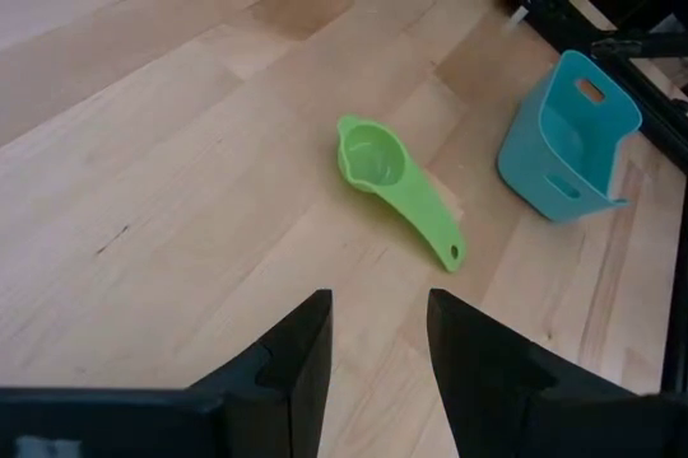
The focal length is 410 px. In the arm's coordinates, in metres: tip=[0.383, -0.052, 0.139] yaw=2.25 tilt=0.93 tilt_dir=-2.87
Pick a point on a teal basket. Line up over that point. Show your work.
Teal basket: pixel (579, 116)
Where the gripper would land: (238, 375)
Offset right in the image ~ 0.314 m
Offset up in the image ~ 0.273 m
Image right, in the arm's axes = (cos(yaw), sin(yaw)) = (cos(2.25), sin(2.25)) = (-0.628, 0.778)
Image up, in the arm's axes = (-sin(yaw), cos(yaw)) = (-0.778, -0.628)
Move = offset right * image right + offset up * image up = 0.314 * (-0.628, 0.778) + 0.273 * (-0.778, -0.628) = (-0.410, 0.073) m
Target = tip + move = (0.383, -0.052) + (-0.410, 0.073) = (-0.027, 0.021) m
Length of the move = sqrt((-0.410)**2 + 0.073**2) = 0.416 m
Lined up to begin with (within 0.02 m)? 0.416 >= 0.02, so no
